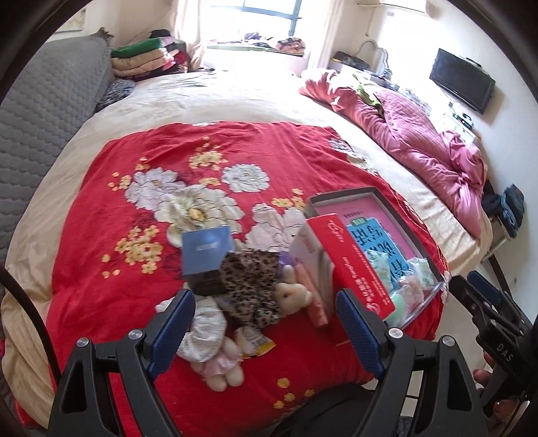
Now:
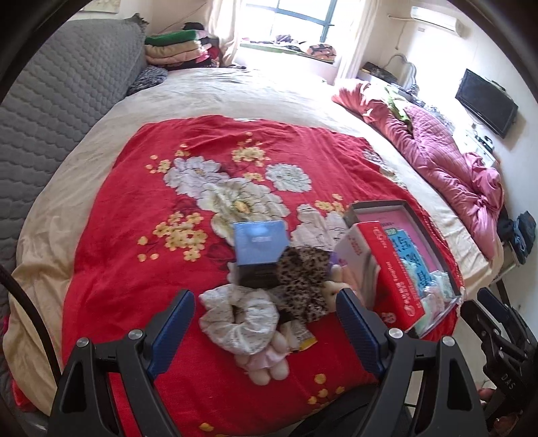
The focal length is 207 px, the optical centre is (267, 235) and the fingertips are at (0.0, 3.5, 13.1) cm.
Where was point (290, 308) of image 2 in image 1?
[238, 314]
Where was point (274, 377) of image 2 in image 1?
[229, 383]
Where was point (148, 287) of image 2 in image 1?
[112, 302]
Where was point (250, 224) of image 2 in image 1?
[197, 232]
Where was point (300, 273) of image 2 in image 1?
[245, 278]
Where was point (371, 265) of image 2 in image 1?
[324, 263]
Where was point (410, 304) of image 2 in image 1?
[374, 301]
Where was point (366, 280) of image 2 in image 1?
[321, 279]
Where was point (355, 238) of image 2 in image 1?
[307, 235]
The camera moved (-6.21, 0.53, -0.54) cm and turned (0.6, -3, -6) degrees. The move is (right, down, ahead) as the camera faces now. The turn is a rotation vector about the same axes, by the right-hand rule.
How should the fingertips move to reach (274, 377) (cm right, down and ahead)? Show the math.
Match in image 1: (229, 383)
Lens distortion: too large to triangulate
Depth ≈ 20.6 cm
Right of the camera ≈ 0.9 cm
Down from the camera ≈ 17.1 cm
Offset = (right, down, depth) - fingertips = (0.9, 17.1, 20.6) - (0.0, 3.5, 13.1) = (0.9, 13.6, 7.5) cm
Would the fingertips close on that exact spot? no
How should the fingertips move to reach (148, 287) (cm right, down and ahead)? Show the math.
Match in image 1: (112, 302)
Lens distortion: too large to triangulate
Depth ≈ 25.3 cm
Right of the camera ≈ -16.9 cm
Down from the camera ≈ 7.5 cm
Offset = (right, down, depth) - fingertips = (-16.9, 7.5, 25.3) - (0.0, 3.5, 13.1) = (-16.9, 4.0, 12.2) cm
Would the fingertips close on that exact spot? no
